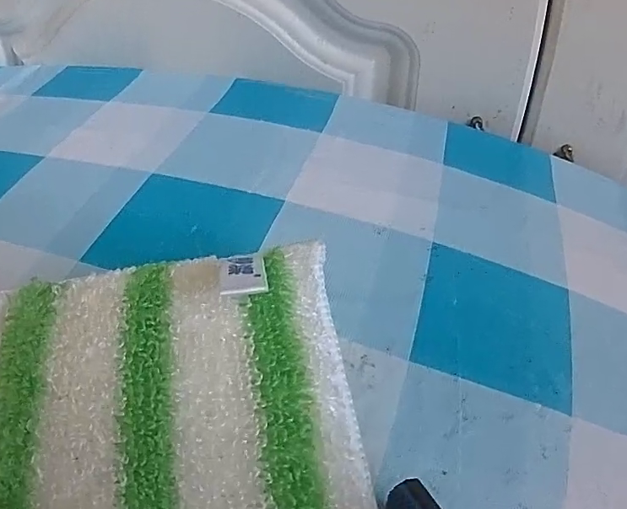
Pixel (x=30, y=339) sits 11.5 centimeters from the camera.
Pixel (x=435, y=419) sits 13.8 centimeters from the camera.
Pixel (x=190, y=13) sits 26.5 centimeters from the camera.
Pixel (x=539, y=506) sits 12.1 centimeters from the camera.
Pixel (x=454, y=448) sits 13.1 centimeters from the camera.
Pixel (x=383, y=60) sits 26.2 centimeters from the camera.
